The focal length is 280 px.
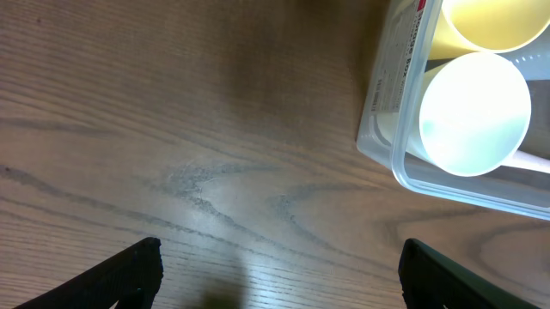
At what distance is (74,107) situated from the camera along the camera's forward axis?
23.3 cm

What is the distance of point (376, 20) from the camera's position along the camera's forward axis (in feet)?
0.812

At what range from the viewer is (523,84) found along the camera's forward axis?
0.173 m

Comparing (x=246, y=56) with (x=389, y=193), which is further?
(x=389, y=193)

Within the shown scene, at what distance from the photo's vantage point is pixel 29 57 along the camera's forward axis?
22.4 cm

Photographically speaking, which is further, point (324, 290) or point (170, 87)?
point (324, 290)

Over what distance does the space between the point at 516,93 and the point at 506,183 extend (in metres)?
0.153

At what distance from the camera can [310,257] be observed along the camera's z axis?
275 mm

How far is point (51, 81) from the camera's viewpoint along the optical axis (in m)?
0.229

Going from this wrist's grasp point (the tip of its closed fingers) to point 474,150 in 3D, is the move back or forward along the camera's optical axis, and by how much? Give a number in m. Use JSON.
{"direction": "forward", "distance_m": 0.088}

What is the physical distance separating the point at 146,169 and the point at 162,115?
50mm

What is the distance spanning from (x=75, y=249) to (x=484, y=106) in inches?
13.68

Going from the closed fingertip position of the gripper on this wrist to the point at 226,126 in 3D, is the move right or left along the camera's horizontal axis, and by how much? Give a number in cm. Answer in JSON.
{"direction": "left", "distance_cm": 4.4}

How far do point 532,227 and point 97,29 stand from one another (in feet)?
1.514

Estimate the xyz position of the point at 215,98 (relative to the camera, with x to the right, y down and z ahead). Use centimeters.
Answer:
(-5.4, -5.2, 24.4)

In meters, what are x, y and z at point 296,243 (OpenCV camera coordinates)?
(0.019, 0.083, 0.271)

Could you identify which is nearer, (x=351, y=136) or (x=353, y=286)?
(x=351, y=136)

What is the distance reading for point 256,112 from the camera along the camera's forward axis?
24.9 cm

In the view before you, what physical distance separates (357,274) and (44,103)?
32.5cm

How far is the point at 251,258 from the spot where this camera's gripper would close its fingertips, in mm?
187

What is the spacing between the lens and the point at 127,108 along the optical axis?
0.238 meters

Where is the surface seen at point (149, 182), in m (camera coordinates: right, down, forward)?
(-0.115, 0.022, 0.249)

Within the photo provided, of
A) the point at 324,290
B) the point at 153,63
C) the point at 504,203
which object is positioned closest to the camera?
the point at 504,203

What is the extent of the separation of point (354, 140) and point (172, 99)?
16.7 centimetres

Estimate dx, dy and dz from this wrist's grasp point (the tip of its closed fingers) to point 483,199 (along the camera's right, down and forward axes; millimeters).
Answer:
(129, -8, 77)

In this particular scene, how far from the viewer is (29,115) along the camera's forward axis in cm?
23.1

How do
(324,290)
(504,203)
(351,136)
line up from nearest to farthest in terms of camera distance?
(504,203), (351,136), (324,290)
